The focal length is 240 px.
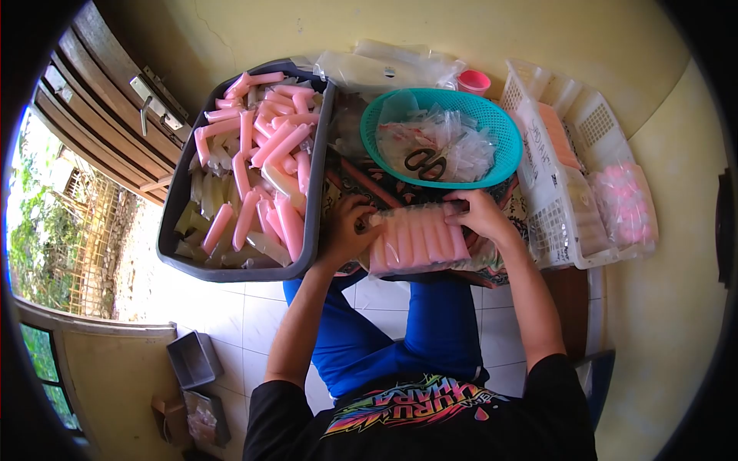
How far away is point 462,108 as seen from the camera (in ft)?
1.517

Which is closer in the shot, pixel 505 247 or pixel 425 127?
pixel 505 247

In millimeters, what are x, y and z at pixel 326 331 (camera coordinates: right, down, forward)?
(-115, 254, 539)

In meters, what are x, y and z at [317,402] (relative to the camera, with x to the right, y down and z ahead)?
(-0.288, 0.902, 0.962)

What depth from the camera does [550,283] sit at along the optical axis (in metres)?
0.691

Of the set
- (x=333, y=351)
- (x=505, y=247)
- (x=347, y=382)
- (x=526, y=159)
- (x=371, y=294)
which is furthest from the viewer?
(x=371, y=294)

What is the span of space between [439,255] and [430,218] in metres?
0.072

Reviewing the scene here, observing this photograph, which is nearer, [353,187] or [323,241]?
[323,241]

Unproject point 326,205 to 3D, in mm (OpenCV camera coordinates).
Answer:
(-95, -46, 480)

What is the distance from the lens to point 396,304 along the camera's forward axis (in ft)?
3.541

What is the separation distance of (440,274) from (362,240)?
0.223 meters

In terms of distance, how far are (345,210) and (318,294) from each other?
154mm

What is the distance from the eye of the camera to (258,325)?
1188mm

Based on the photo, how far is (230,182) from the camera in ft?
1.406

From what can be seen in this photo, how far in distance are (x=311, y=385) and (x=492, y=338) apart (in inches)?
39.82

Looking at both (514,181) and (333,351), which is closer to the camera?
(514,181)

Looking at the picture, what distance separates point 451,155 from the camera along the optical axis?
449 mm

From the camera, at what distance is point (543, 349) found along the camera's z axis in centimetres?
28.5

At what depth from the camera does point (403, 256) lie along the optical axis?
0.420 metres

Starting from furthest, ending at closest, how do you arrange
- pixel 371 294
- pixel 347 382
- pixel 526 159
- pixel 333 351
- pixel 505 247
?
pixel 371 294 > pixel 333 351 > pixel 347 382 > pixel 526 159 > pixel 505 247

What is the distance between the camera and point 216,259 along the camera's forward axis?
0.380m

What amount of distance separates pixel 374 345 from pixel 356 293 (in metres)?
0.544

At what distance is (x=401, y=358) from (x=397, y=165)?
1.429 ft
